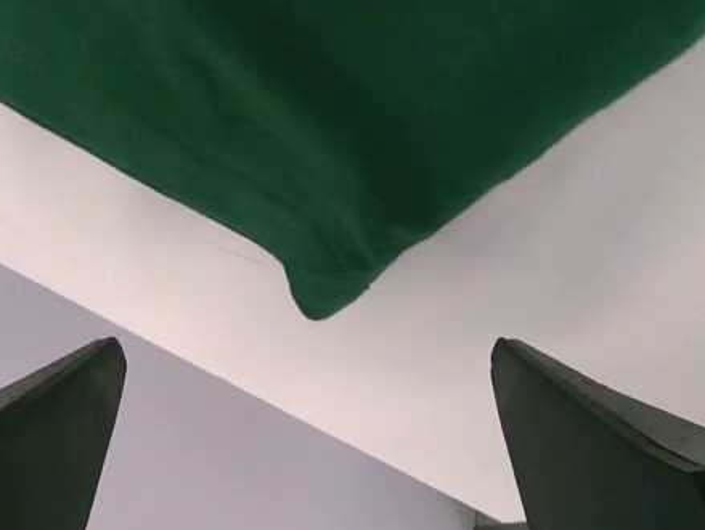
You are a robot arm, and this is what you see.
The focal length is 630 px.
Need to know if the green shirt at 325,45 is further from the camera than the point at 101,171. no
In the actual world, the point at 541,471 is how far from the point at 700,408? 11.5 cm
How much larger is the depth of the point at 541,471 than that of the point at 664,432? 3.0 cm
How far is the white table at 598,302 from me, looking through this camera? 17.9 cm
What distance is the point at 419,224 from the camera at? 16.2 cm
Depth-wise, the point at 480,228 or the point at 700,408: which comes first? the point at 480,228
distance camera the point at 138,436 34.6 cm
